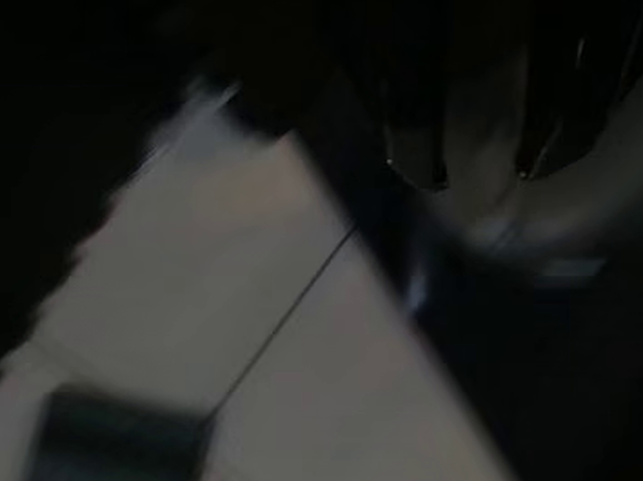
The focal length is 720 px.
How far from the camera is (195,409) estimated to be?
2.132ft

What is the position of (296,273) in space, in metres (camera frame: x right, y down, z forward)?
(-0.021, 0.030, 0.661)

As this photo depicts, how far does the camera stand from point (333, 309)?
2.145ft

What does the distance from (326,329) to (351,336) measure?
0.024 meters

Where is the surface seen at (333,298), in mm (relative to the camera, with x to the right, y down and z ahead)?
(12, 53, 655)

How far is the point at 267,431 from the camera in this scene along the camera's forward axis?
643 millimetres

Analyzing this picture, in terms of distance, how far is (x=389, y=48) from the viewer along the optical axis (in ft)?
0.232

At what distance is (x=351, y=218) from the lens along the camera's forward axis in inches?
26.00

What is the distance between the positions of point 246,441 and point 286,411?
0.044 meters

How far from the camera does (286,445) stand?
64.1 centimetres

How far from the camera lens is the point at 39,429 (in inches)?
24.96

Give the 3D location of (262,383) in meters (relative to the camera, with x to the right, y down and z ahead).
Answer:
(-0.051, 0.127, 0.649)

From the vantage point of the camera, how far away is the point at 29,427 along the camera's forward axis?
0.636 meters

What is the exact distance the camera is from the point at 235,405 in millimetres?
648
